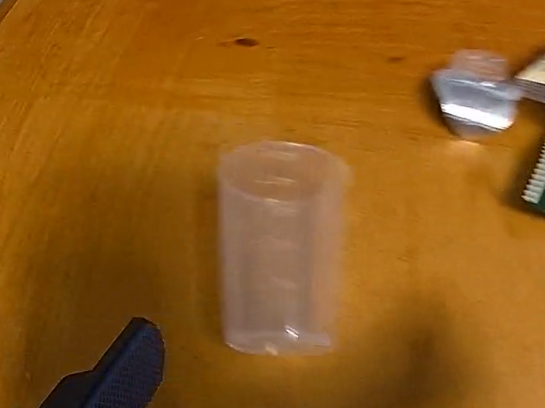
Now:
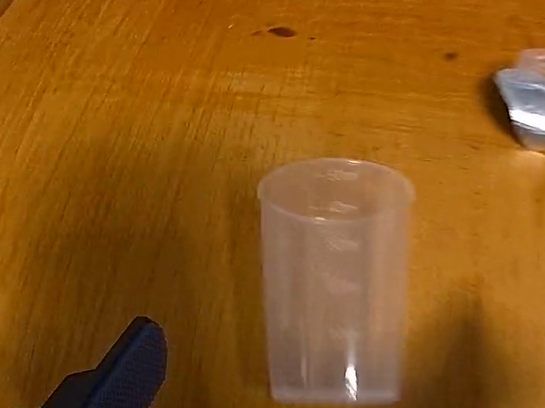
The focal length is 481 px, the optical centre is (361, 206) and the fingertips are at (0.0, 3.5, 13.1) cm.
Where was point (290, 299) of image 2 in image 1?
[242, 273]
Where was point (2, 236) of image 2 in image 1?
out of view
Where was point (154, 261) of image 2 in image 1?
[131, 251]
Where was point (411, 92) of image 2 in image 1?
[357, 92]
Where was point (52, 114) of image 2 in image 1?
[43, 117]
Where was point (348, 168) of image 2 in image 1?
[292, 150]
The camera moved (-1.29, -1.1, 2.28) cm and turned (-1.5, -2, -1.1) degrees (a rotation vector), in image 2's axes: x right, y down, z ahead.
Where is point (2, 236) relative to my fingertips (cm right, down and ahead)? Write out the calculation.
Same point in image 1: out of view, so can't triangulate
Depth by eye: about 13.8 cm
Right of the camera: about -13.0 cm
Down from the camera: about 1.1 cm
Offset = (right, down, depth) - fingertips = (-13.0, 1.1, 13.8) - (0.0, 3.5, 13.1) = (-13.0, -2.4, 0.7) cm
Between the fingers? no
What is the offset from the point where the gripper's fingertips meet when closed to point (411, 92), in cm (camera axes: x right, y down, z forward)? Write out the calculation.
Same point in image 1: (357, 92)
Lens distortion: small
Without the rotation = (357, 92) rotated by (1.5, 2, 1.1) degrees = (376, 79)
Parallax in x = 376 - 411 = -35 px
Pixels from centre = 376 - 361 = 15 px
Depth = (focal length * move right - pixels from centre * move ahead) / parallax = (481 * (-1.29) - 15 * 2.28) / (-35) = (-620.49 - 34.2) / (-35) = -654.69 / (-35) = 18.7 cm
Right of the camera = (x - centre x) * depth / focal length = (411 - 361) * 18.7 / 481 = 1.9 cm
Down from the camera = (y - centre y) * depth / focal length = (92 - 206) * 18.7 / 481 = -4.4 cm
Offset = (right, down, depth) - fingertips = (1.9, -4.4, 18.7) - (0.0, 3.5, 13.1) = (1.9, -7.9, 5.6) cm
Between the fingers? no
